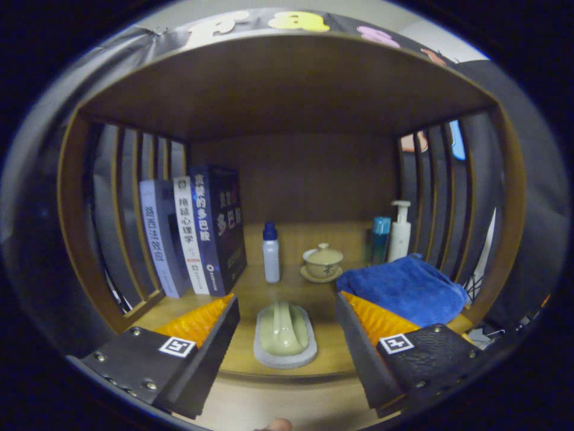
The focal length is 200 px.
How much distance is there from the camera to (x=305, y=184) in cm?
44.7

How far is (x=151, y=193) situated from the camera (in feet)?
0.85

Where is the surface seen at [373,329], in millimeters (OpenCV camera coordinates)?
(48, 71, 82)

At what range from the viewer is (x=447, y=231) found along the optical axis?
0.26m

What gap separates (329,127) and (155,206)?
15.10 inches

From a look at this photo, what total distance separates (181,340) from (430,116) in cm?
45.7

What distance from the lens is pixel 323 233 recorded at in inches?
18.34

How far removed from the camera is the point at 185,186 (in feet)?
0.94

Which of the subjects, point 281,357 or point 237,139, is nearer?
point 281,357

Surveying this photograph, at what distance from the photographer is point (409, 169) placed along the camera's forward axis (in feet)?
1.31

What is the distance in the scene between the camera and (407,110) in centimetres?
24.4

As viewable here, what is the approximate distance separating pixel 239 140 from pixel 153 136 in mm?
205

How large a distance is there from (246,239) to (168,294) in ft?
0.78

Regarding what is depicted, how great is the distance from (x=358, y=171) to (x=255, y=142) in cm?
25.7

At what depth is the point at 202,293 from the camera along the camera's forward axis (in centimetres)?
32.0

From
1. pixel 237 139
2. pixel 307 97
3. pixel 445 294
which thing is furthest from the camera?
pixel 237 139

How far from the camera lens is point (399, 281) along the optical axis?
0.815 feet

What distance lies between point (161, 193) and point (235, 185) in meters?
0.16

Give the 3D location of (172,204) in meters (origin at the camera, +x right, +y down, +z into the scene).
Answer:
(-0.204, -0.025, 0.307)

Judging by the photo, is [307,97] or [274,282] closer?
[307,97]

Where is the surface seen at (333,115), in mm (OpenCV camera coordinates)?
(86, -215, 316)

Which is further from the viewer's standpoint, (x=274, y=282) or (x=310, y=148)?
(x=310, y=148)

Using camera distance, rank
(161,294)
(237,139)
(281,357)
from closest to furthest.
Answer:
(281,357), (161,294), (237,139)
